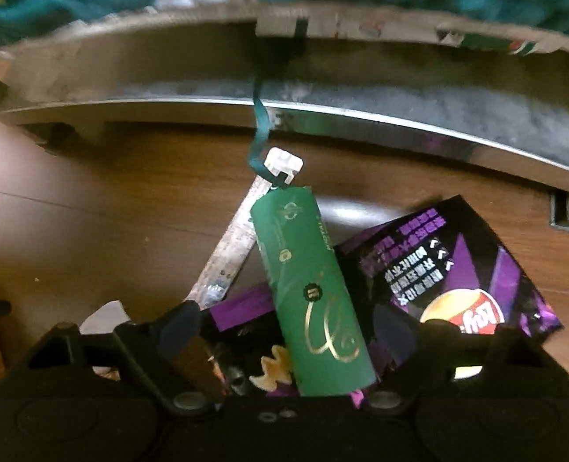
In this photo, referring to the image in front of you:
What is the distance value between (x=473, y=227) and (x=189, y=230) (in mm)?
227

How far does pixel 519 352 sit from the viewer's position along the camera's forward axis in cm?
6.8

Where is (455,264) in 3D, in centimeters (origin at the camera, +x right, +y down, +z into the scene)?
(10.6, 2.1, 18.4)

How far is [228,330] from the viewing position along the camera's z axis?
22.2cm

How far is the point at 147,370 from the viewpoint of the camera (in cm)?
6.5

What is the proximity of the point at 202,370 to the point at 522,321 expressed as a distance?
0.245 metres

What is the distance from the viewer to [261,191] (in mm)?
276

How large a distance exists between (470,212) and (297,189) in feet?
0.401

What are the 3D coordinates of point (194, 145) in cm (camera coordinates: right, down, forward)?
(-8.5, -8.0, 29.4)

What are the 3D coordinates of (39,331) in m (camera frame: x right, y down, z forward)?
(-0.283, 0.116, 0.288)

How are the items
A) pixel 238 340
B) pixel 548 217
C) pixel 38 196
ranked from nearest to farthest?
pixel 238 340 → pixel 548 217 → pixel 38 196

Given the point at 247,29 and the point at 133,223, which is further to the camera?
the point at 133,223

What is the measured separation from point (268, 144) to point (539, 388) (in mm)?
269

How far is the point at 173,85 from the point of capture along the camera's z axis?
0.598ft

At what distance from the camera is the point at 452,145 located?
16.6 centimetres

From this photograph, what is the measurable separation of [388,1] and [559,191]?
0.925ft

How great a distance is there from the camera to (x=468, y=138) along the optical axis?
0.155 m

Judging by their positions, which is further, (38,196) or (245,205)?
(38,196)

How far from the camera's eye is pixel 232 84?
0.579 feet

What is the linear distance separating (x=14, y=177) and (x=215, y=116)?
0.344 metres

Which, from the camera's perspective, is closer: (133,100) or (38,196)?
(133,100)

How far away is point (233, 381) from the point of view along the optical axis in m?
0.201

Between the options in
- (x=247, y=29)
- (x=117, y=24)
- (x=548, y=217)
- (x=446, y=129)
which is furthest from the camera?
(x=548, y=217)
